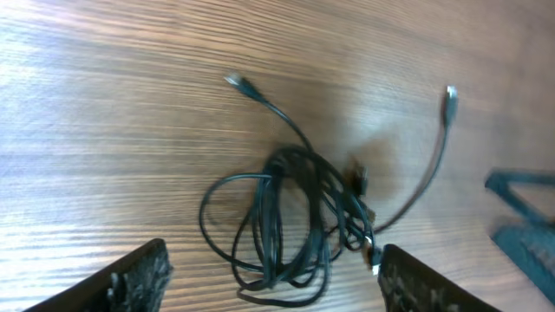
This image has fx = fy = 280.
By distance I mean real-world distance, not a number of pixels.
From the spot at pixel [84, 159], how far is the spot at pixel [129, 297]? -> 0.140 meters.
In three-dimensional space, how far apart are the spot at pixel [281, 298] and the spot at pixel [492, 112]? -> 0.314 meters.
How far does the camera sit from the spot at pixel [507, 35]? -> 0.307 meters.
Depth of the spot at pixel [271, 107] from the viewer? -> 0.218 meters.
Guess how far the spot at pixel [281, 298] is from the lens. -> 0.262 meters.
Depth to the spot at pixel [129, 297], please. -> 0.072 meters.
How far is the spot at pixel [84, 159] from where the picture was taken? -> 0.178 meters.
distance camera the spot at pixel [477, 242] -> 0.367 meters.
